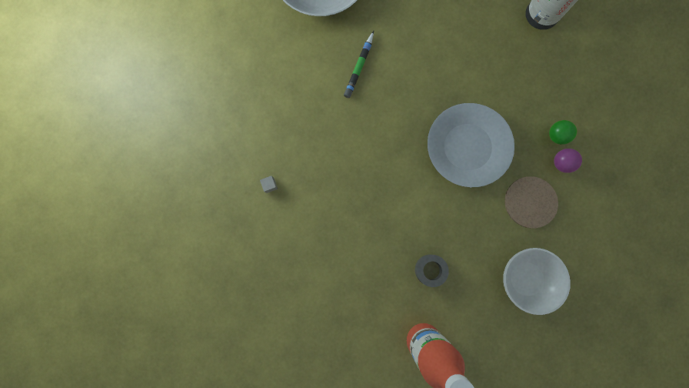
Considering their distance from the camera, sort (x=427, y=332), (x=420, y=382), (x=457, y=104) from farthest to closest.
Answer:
(x=457, y=104)
(x=420, y=382)
(x=427, y=332)

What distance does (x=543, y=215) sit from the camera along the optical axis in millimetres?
673

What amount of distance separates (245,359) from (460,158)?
0.52 meters

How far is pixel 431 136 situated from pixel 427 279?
0.25 m

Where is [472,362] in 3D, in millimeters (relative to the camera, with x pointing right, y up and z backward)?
(218, -288, -647)

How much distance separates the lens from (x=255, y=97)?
0.72 m

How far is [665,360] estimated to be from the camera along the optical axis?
2.102 ft

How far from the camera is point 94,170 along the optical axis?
707mm

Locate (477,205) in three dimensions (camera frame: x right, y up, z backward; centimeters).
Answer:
(24.0, -2.1, -68.2)

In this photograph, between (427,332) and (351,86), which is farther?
(351,86)

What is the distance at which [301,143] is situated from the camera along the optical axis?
0.70 m

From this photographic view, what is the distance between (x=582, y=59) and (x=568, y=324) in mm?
484

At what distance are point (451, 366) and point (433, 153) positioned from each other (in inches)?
13.98

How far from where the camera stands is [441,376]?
1.520 feet

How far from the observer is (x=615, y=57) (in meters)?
0.71

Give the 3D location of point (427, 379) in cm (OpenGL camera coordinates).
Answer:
(11.1, -24.7, -50.5)

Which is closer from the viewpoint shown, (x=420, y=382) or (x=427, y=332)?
(x=427, y=332)

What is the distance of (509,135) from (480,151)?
0.06 meters

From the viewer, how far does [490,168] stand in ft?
2.23

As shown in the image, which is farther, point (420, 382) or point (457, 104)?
point (457, 104)

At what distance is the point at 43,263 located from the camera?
68.6 cm

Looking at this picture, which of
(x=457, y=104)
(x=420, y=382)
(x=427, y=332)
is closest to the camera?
(x=427, y=332)

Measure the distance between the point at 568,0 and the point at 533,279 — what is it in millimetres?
475
